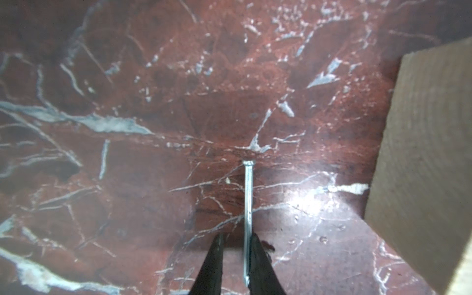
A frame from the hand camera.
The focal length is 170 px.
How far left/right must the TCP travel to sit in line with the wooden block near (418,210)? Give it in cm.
6.7 cm to the right
